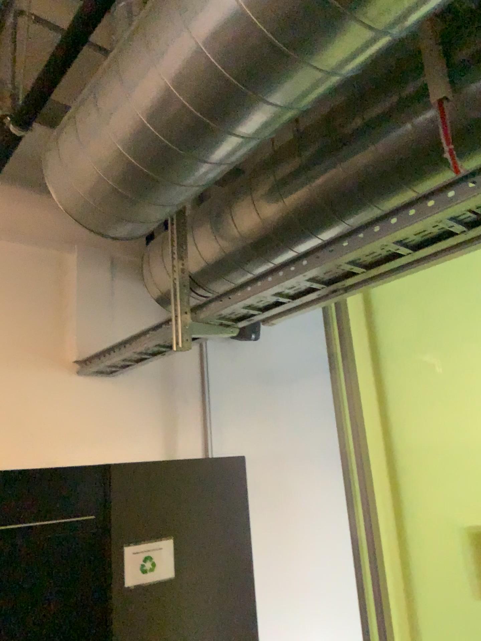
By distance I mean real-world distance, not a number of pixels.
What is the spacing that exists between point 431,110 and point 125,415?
2075 millimetres

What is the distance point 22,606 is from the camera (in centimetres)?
172

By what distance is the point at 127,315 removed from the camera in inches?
113

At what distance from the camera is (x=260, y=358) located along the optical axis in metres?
3.50

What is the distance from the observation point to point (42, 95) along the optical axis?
5.07 ft

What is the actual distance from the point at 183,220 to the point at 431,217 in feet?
3.49

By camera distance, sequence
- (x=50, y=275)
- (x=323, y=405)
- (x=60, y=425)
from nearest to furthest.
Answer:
(x=60, y=425)
(x=50, y=275)
(x=323, y=405)

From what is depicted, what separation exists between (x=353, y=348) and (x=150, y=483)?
98cm

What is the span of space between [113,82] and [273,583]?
9.25ft

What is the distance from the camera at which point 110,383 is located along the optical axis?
109 inches

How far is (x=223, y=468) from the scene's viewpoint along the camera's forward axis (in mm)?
2359

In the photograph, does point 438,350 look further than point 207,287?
No

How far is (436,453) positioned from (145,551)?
1.13 metres

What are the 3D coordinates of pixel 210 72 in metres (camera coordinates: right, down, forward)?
(-0.06, -0.47, 1.04)

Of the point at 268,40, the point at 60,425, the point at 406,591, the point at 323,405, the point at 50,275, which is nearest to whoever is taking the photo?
the point at 268,40

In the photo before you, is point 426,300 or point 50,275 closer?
point 426,300

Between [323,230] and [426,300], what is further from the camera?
[426,300]

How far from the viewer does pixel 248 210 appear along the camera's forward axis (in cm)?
186

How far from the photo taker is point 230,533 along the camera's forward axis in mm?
2295

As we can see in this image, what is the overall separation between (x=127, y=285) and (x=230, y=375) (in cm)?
85

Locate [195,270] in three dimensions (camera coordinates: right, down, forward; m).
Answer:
(-0.17, -0.16, 2.02)

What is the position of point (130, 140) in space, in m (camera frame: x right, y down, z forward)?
(-0.26, -0.41, 1.26)

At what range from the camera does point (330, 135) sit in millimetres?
1589
